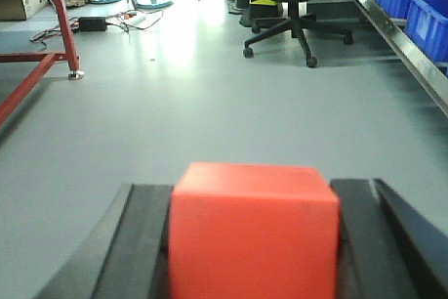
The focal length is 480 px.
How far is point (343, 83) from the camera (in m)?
2.35
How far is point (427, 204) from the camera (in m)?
1.58
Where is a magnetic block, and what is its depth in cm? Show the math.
Location: (253, 232)
Edges: (169, 247), (337, 247)
Span in the image = 337 - 169 = 168 px
Actual span ≈ 3.1 cm
Depth = focal length * actual span / span in the image = 480 * 3.1 / 168 = 8.9 cm
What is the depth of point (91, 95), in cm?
240.3
